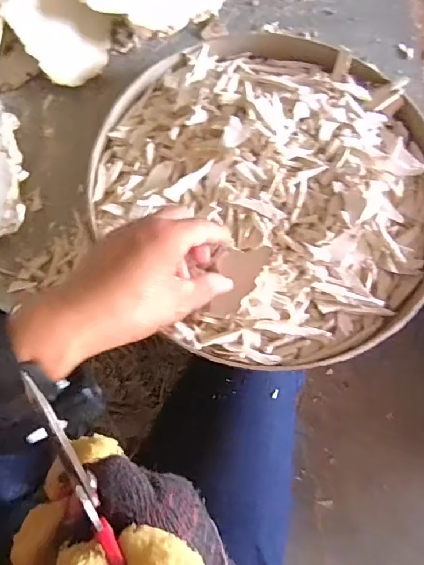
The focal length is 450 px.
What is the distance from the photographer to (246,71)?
42.4cm

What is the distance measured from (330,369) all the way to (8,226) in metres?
0.71

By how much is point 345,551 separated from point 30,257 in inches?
32.53

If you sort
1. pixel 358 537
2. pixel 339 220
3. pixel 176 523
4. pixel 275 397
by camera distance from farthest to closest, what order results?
pixel 358 537
pixel 275 397
pixel 339 220
pixel 176 523

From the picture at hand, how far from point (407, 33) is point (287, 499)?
48.6 cm

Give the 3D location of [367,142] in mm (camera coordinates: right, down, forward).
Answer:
(132, -120, 391)

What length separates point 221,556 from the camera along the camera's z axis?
277 mm

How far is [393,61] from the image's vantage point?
47.1 cm

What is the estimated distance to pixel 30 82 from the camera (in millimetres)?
435

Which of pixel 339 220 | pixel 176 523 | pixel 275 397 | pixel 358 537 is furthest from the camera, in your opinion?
pixel 358 537

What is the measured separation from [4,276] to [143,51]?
26.5 centimetres

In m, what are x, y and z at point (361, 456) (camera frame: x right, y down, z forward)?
(0.294, 0.344, 0.932)

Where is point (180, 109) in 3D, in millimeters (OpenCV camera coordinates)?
(-28, -152, 392)

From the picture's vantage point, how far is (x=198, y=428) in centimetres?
43.4

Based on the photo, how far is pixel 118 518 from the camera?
0.24 meters

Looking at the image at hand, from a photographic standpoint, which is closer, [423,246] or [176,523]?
[176,523]

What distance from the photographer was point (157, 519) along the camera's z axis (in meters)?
0.25

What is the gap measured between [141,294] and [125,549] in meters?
0.13

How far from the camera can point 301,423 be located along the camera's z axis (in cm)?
90.4

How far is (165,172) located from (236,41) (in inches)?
6.04

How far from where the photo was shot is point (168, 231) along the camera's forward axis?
11.05 inches

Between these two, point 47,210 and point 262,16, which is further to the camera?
point 262,16

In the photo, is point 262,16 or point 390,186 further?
point 262,16
